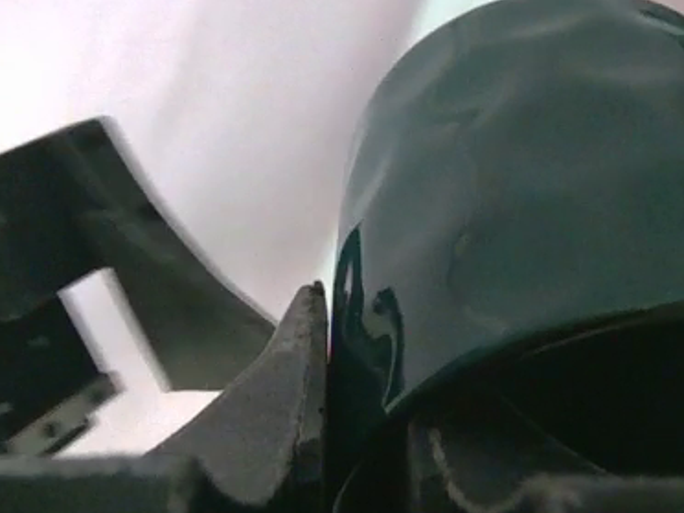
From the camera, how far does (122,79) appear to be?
767 mm

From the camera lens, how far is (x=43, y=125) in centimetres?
74.6

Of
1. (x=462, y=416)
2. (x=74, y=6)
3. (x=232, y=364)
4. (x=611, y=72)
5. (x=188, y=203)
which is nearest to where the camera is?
(x=462, y=416)

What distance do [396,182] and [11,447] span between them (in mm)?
187

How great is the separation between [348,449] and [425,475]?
0.026 m

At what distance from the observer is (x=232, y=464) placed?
0.075 meters

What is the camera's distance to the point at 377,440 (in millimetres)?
95

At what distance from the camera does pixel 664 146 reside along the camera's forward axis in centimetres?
10.3

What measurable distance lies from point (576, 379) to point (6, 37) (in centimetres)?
68.8

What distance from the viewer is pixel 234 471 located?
0.073m

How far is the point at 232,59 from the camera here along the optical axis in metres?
0.813

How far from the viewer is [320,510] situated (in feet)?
0.319

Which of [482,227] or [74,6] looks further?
[74,6]

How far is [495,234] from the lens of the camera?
10.1 cm

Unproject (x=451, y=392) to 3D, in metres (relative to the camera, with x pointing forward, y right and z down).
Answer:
(0.094, 0.013, 0.016)

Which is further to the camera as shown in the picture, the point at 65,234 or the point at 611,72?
the point at 65,234

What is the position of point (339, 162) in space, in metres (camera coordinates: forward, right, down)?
(0.905, -0.003, -0.108)

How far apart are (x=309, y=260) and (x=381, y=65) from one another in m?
0.238

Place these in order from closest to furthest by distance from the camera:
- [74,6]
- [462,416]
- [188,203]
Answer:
[462,416]
[74,6]
[188,203]

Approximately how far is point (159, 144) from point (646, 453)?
2.338ft

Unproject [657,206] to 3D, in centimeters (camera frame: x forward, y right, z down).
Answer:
(9.5, 3.8, -0.6)

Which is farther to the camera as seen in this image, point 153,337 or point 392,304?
point 153,337

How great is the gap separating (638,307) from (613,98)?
0.039m
